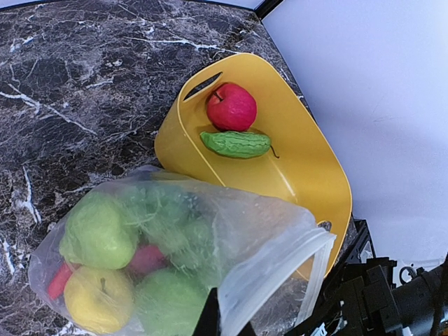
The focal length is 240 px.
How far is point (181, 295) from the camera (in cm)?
18.7
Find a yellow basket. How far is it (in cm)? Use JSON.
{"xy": [308, 150], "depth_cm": 39.3}
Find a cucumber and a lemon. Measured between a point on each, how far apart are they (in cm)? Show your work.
Cucumber: pixel (236, 143), depth ≈ 35.9 cm
Lemon: pixel (99, 297), depth ≈ 18.2 cm
Difference in the image plane ≈ 20.9 cm
Depth difference = 35.9 - 18.2 = 17.7 cm
Straight-line distance = sqrt(difference in the image plane^2 + depth difference^2) = sqrt(20.9^2 + 17.7^2) = 27.4 cm
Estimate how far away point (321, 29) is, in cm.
54.8
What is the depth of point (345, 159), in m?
0.624
